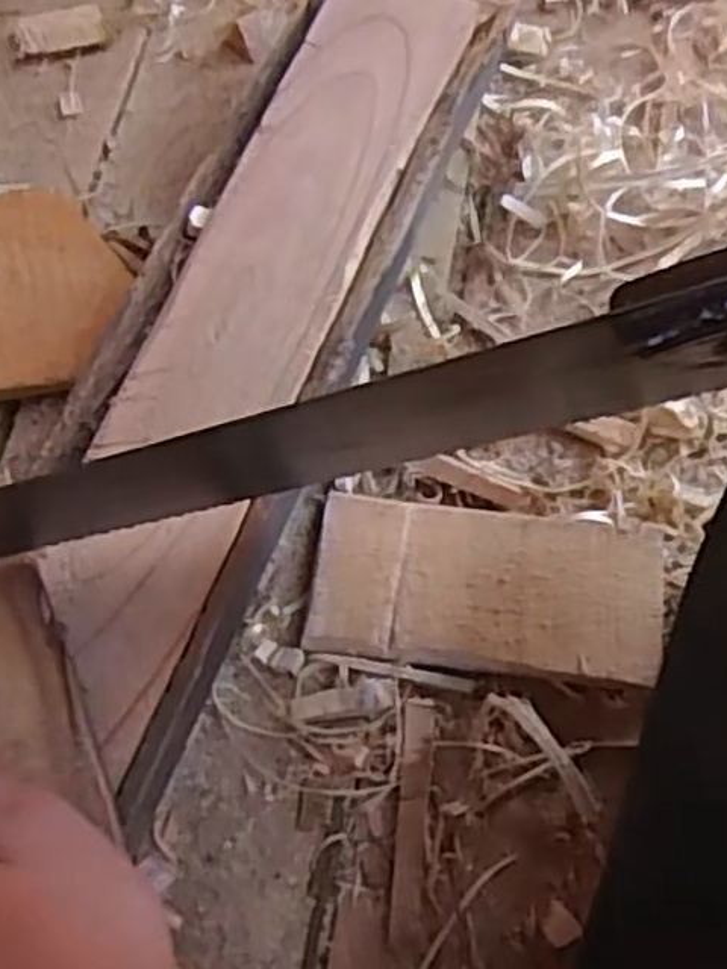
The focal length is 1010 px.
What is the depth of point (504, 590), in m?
0.37
